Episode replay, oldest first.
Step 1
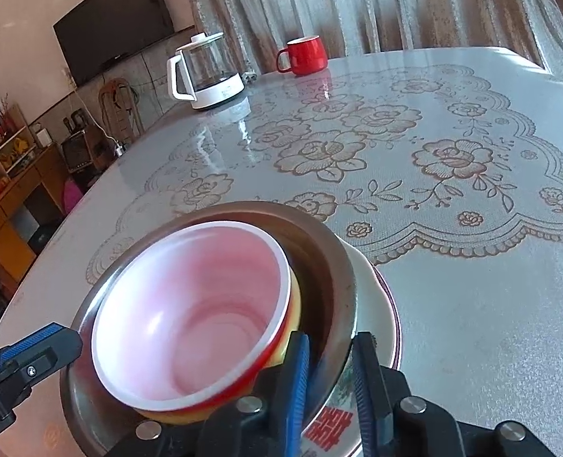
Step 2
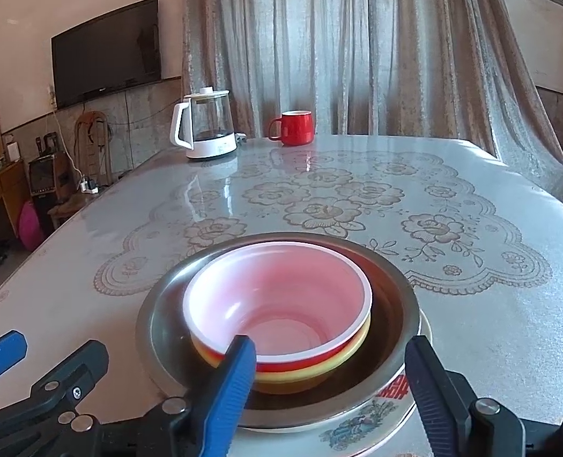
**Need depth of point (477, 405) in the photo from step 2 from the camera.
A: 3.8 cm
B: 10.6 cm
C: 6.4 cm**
C

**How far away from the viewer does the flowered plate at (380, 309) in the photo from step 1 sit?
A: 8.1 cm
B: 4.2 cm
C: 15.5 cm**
C

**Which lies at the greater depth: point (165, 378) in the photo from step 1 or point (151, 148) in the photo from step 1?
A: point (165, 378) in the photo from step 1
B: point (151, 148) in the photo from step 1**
B

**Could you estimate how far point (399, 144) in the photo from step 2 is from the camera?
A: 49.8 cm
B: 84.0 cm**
B

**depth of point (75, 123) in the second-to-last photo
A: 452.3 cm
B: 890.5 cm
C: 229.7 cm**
C

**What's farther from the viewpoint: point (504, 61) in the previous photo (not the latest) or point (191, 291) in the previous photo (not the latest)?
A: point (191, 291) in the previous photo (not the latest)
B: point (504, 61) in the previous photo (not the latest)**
B

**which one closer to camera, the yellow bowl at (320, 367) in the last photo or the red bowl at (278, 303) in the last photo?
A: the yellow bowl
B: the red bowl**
A

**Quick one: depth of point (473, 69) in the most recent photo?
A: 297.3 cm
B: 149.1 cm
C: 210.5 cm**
B

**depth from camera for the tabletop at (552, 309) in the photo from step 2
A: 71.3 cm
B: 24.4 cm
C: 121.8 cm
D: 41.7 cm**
B

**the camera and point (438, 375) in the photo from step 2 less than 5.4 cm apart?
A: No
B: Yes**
A

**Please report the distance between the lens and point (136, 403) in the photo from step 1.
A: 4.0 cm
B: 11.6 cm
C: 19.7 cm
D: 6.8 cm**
B

